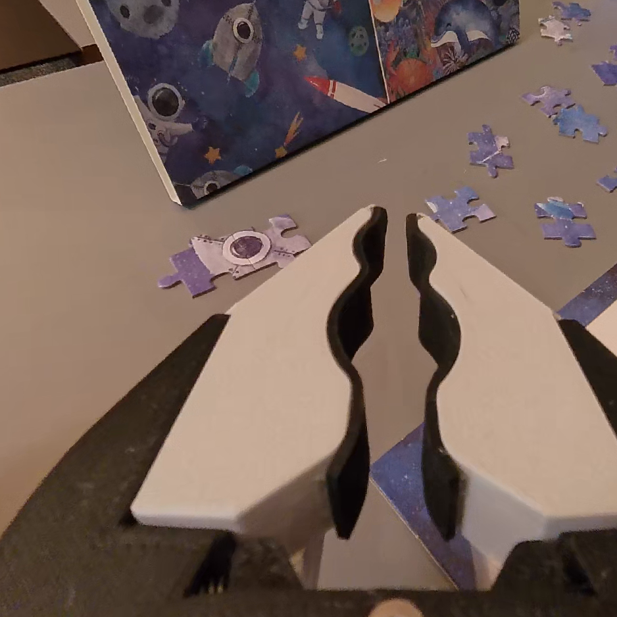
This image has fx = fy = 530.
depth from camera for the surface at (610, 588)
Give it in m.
0.054 m.
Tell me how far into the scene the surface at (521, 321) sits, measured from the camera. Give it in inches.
3.6 in.
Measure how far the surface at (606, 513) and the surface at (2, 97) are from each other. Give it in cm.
37.8 cm.
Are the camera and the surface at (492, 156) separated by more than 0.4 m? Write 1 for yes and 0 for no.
0
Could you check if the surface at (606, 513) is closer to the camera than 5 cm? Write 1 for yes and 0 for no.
0
